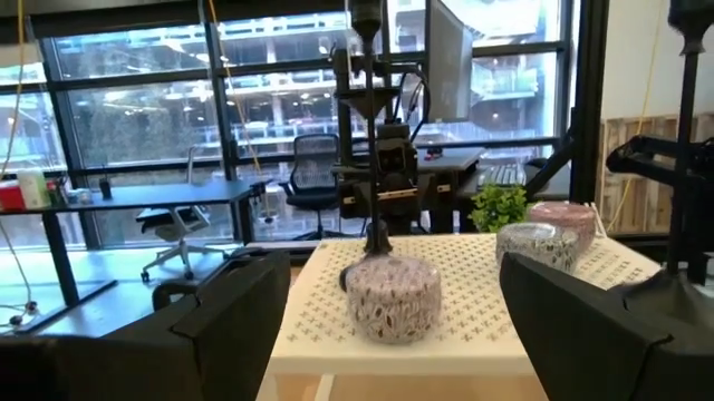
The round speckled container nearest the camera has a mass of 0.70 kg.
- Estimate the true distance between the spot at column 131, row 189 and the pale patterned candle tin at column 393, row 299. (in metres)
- 2.82 meters
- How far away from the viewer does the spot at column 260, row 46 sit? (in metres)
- 3.23 meters
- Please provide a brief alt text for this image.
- Gripper view of patterned round containers on a light tabletop in a room with large windows.
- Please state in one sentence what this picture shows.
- The picture shows a robot workspace in which round patterned containers and a green plant rest on a pale patterned table, with desks, chairs and large windows behind.
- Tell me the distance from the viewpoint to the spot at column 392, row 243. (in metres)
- 0.42 meters
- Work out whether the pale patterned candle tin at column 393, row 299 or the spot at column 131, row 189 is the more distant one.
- The spot at column 131, row 189
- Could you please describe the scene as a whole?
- Dark gripper parts frame a light-coloured table with a small repeating pattern, on which there are several round speckled containers and a leafy green plant. Black robotic equipment stands around the table. Behind it are desks, office chairs and tall black-framed windows facing a multi-storey building.
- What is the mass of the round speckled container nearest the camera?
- Its mass is 0.70 kg.
